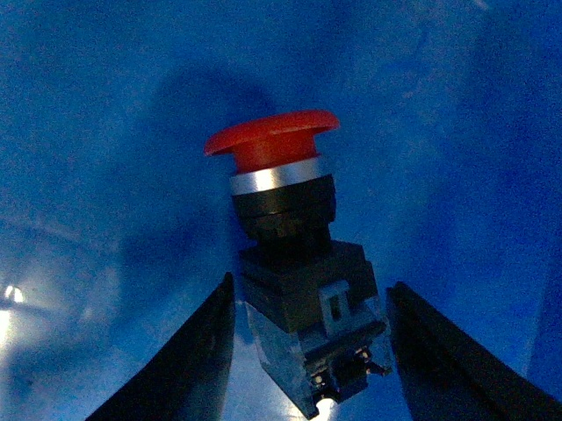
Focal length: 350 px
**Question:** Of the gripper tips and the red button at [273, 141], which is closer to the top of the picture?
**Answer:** the red button at [273, 141]

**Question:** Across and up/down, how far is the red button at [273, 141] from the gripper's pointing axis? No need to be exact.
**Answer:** left by 0.01m; up by 0.04m

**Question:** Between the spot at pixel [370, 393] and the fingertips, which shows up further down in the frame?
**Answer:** the spot at pixel [370, 393]

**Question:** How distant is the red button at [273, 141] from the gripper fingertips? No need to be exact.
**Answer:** 0.04m

